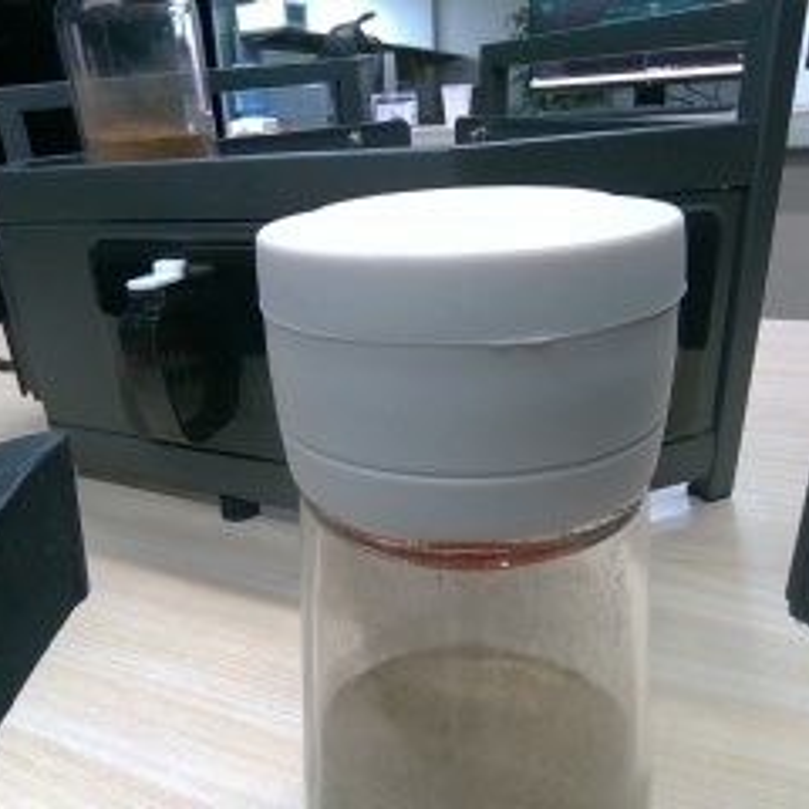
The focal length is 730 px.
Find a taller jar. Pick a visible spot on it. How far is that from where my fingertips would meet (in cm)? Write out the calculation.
Where the fingertips would meet: at (424, 461), depth ~ 11.2 cm
Taller jar: at (470, 305), depth ~ 8.3 cm
Ahead = object depth - fingertip depth = 8.3 - 11.2 = -2.9 cm
Right of the fingertips ~ 0.3 cm
Down from the fingertips ~ -2.0 cm
Straight-line distance = sqrt(ahead**2 + right**2 + down**2) = sqrt((-2.9)**2 + 0.3**2 + (-2.0)**2) = 3.5 cm
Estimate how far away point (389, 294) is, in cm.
8.5
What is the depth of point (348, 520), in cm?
10.2
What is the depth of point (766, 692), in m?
0.212
